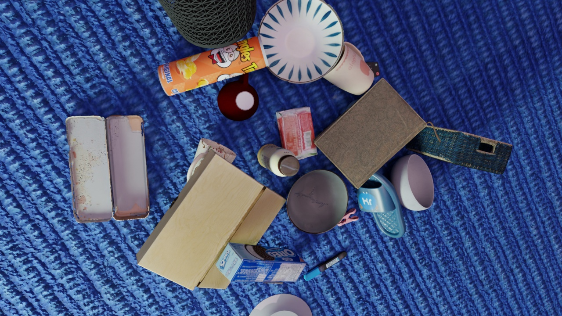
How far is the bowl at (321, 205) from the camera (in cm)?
93.1
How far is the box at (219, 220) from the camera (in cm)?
82.5
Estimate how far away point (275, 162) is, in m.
0.812
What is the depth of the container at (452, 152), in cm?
94.0
